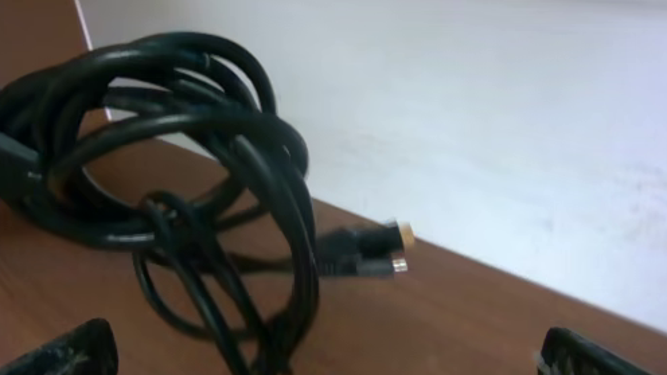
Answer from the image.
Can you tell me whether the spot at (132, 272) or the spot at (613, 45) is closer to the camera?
spot at (613, 45)
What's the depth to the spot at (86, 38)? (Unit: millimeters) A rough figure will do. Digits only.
954
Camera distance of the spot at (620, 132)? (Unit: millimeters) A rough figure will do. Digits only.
470
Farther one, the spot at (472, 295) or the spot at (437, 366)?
spot at (472, 295)
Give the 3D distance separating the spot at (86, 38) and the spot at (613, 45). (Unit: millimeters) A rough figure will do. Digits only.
990
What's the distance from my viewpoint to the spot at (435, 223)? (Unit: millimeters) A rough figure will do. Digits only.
658
